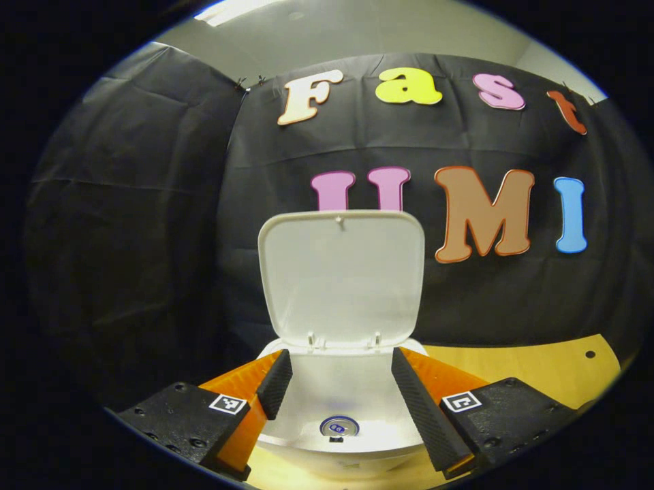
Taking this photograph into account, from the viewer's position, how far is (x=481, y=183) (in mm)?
455

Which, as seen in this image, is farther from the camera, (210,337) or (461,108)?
(210,337)

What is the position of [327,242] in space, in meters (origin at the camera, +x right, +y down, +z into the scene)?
(0.000, -0.003, 0.232)

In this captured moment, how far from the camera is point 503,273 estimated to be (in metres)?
0.480

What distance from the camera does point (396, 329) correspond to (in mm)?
247

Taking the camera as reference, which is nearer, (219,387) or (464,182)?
(219,387)

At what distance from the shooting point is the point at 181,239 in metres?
0.628

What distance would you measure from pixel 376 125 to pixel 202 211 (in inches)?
27.54

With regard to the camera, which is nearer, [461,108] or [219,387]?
[219,387]

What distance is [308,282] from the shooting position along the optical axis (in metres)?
0.247

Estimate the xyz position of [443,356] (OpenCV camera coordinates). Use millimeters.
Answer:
(336, 378, 486)

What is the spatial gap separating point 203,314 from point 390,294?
31.17 inches

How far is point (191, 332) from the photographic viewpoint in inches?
25.44

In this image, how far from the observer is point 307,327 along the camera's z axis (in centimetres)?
26.3

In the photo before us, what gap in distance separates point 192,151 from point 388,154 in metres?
0.681

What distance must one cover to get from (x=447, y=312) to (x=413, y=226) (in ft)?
1.741

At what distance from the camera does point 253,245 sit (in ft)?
2.599

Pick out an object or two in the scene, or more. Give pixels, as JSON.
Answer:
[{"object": "white garbage bin", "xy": [343, 401]}, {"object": "pop can", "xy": [339, 428]}]
